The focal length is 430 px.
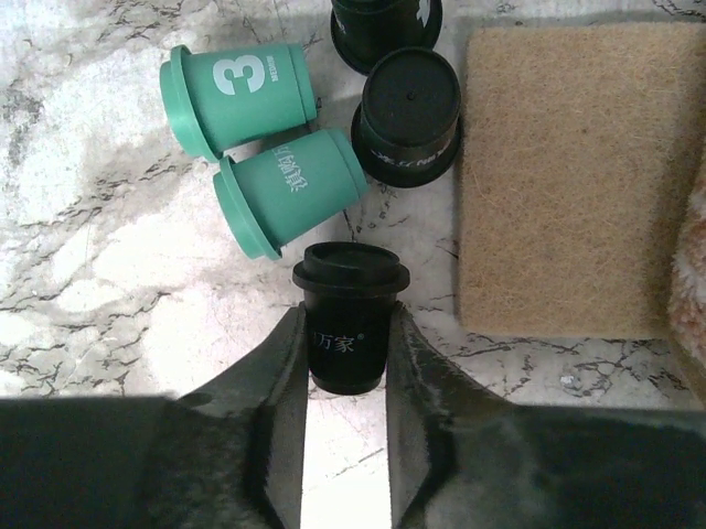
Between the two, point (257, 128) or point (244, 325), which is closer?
point (257, 128)

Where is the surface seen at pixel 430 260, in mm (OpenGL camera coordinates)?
(27, 2, -154)

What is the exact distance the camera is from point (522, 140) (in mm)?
139

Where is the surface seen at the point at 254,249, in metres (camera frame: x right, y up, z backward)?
(-0.031, 0.005, -0.132)

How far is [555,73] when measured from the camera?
13.6 cm

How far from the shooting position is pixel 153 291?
0.17 meters

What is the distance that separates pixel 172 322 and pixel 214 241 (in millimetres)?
36

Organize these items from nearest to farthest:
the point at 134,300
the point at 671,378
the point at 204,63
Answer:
1. the point at 204,63
2. the point at 671,378
3. the point at 134,300

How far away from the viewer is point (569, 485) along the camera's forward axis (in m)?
0.03

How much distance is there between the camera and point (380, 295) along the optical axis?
12.3cm

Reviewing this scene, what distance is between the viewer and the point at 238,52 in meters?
0.13

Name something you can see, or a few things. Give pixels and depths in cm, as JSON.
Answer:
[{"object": "single capsule", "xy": [349, 298], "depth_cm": 12.1}]

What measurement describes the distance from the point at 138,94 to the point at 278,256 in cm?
9.0

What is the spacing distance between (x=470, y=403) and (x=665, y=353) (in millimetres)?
116

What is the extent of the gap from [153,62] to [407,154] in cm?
10.9

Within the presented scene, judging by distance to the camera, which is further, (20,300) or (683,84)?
(20,300)

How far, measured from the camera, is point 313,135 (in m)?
0.13

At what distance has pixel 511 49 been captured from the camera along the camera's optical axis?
0.14 meters
